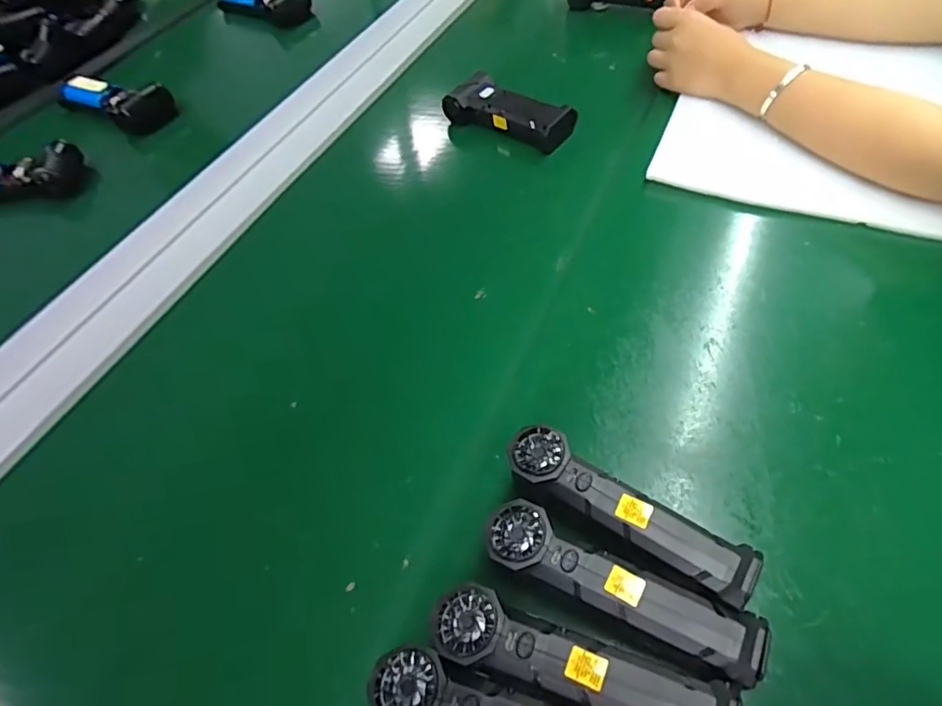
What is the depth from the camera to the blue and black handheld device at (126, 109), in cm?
70.8
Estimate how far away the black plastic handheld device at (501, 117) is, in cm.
63.9
